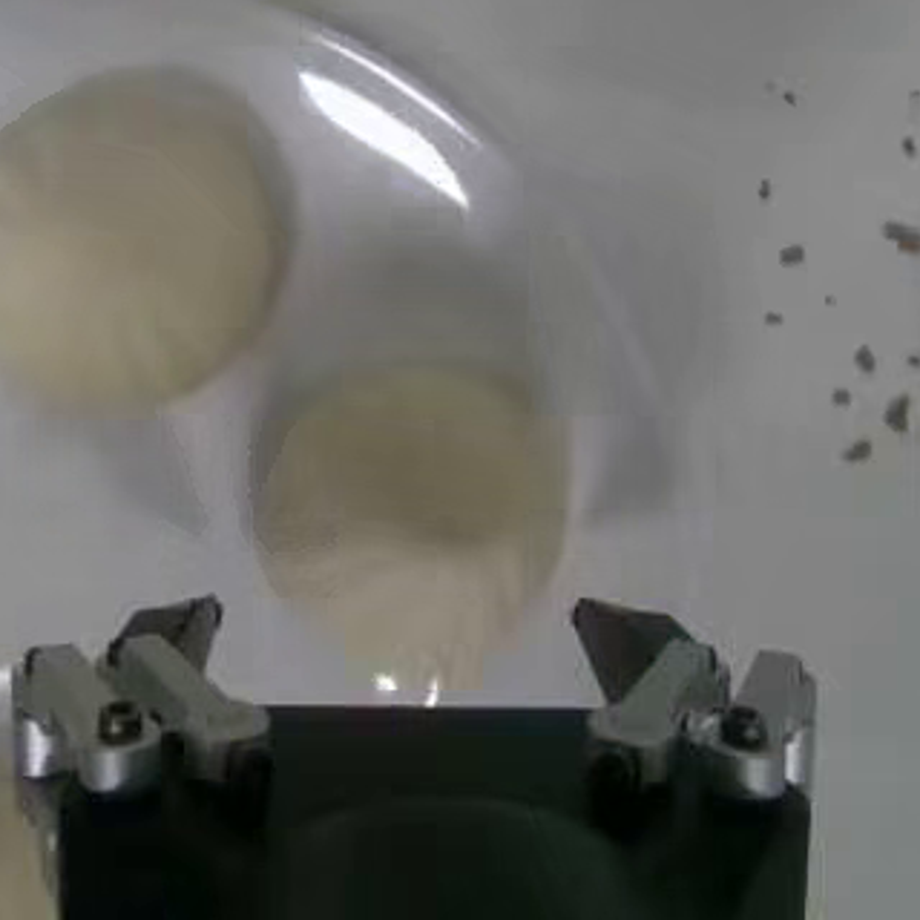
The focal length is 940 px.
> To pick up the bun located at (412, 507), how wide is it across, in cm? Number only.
8.6
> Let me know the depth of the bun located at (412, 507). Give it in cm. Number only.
26.4
